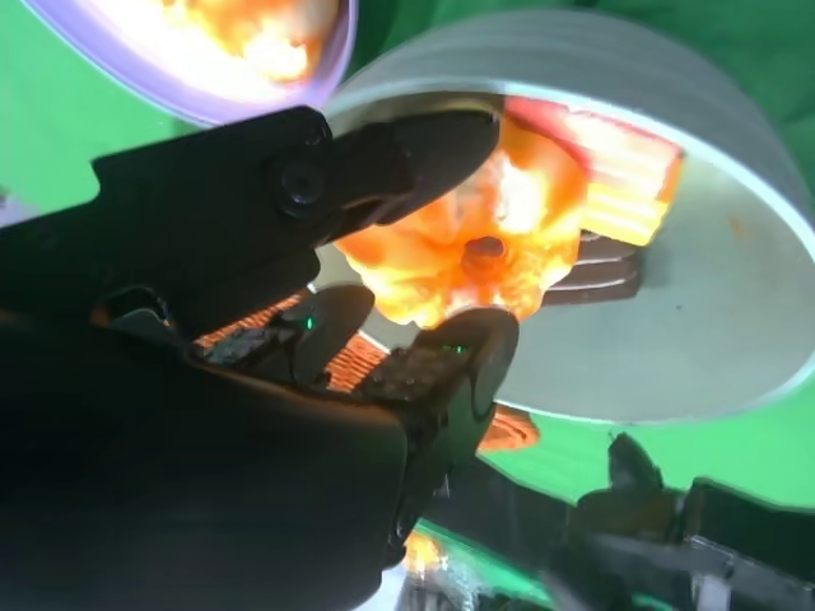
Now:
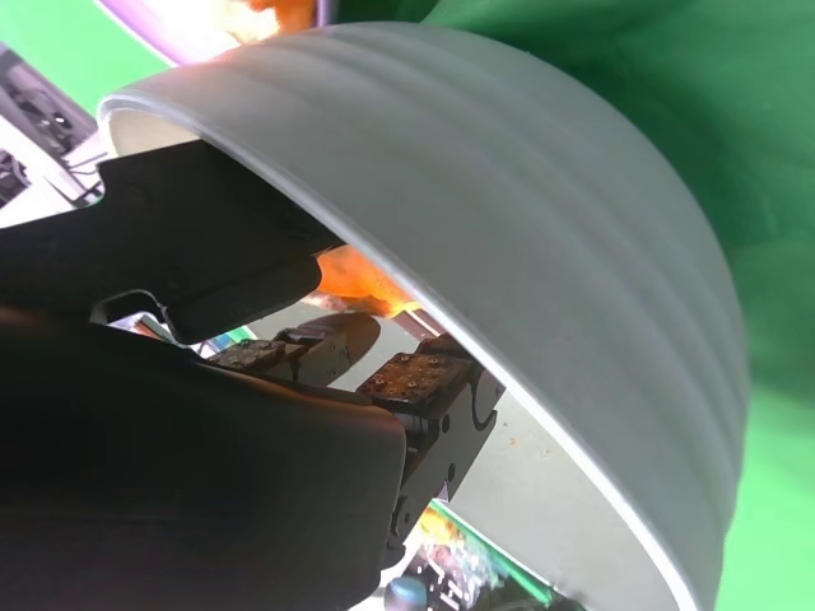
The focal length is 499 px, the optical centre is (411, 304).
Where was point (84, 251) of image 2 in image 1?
on the gripper
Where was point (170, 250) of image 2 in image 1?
on the gripper
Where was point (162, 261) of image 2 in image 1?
on the gripper
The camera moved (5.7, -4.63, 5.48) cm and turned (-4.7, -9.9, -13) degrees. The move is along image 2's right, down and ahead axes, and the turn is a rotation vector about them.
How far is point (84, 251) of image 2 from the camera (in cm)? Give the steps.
In image 1: it moves with the camera, so can't triangulate
Depth ≈ 8.3 cm
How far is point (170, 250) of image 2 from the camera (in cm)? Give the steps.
In image 1: it moves with the camera, so can't triangulate
Depth ≈ 9.1 cm
